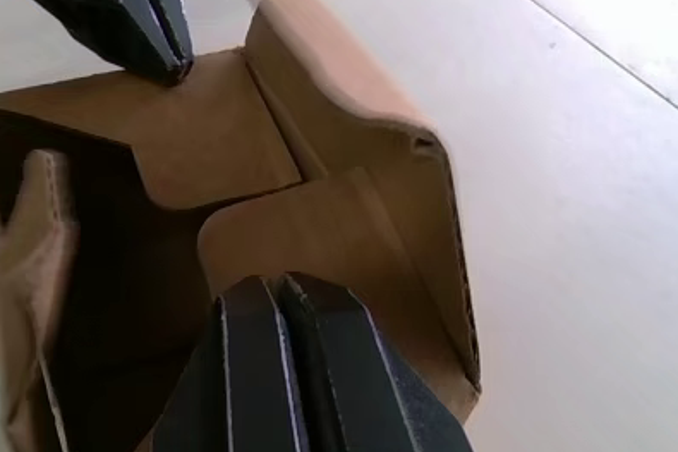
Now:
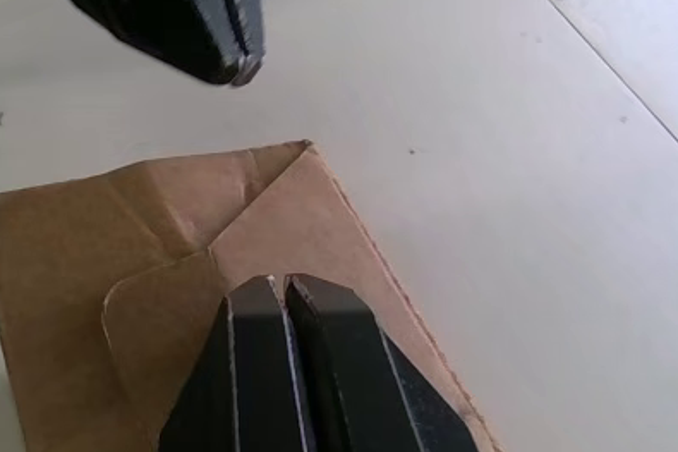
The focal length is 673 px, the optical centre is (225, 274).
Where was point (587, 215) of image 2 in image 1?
[519, 127]
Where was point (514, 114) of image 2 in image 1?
[445, 55]
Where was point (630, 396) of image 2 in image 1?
[566, 270]
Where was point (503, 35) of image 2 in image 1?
out of view
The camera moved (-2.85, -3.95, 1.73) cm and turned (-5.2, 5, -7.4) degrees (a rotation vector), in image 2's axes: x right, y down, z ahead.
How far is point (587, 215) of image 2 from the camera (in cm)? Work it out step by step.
In image 1: (519, 127)
Lens distortion: small
Corrected for the turn = (519, 127) rotated by (5.2, -5, 7.4) degrees = (477, 103)
Shift in y = 103 - 215 = -112 px
Pixels from centre = 103 - 274 = -171 px
Depth = (focal length · move down - pixels from centre · move ahead) / shift = (673 · (-3.95) - (-171) · 1.73) / (-112) = (-2658.35 - (-295.83)) / (-112) = -2362.52 / (-112) = 21.1 cm
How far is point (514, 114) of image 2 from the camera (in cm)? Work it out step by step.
In image 1: (445, 55)
Lens distortion: small
Corrected for the turn = (445, 55) rotated by (5.2, -5, 7.4) degrees = (418, 19)
Shift in x = 418 - 514 = -96 px
Pixels from centre = 418 - 225 = 193 px
Depth = (focal length · move right - pixels from centre · move ahead) / shift = (673 · (-2.85) - 193 · 1.73) / (-96) = (-1918.05 - 333.89) / (-96) = -2251.94 / (-96) = 23.5 cm
